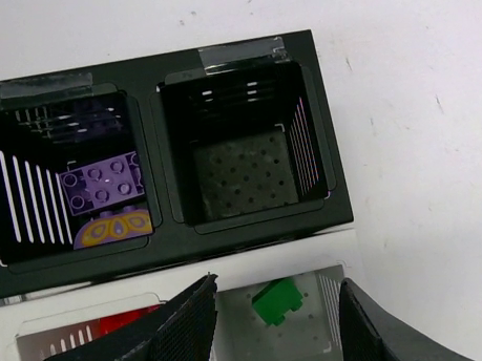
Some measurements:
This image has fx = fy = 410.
If someone meant to list the green lego @ (280, 296) and the purple lego @ (95, 186) from left to right but mistakenly went right to left, which would they name first, the green lego @ (280, 296) or the purple lego @ (95, 186)?

the green lego

Sweeping right in the camera image, does the gripper travel toward or away from the purple lego @ (95, 186)?

away from

Suppose you tipped the photo onto its side so its top edge faced right. Which of the green lego @ (280, 296) or the purple lego @ (95, 186) would sit nearer the right edge?

the purple lego

Sweeping upward from the bottom border of the picture, would the purple lego @ (95, 186) be reached after the green lego @ (280, 296)?

yes

